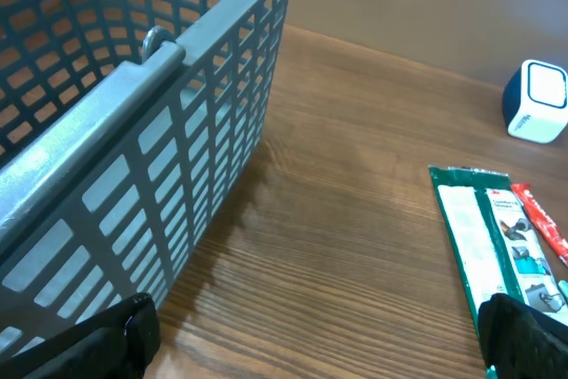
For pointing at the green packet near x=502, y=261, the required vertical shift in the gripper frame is down.
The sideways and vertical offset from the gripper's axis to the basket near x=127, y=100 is 3.0 in to the left and 1.8 in up.
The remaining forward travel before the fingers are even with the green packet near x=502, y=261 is 10.9 in.
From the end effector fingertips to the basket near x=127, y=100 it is 4.3 in.
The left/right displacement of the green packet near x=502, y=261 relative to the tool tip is 8.9 in to the right.
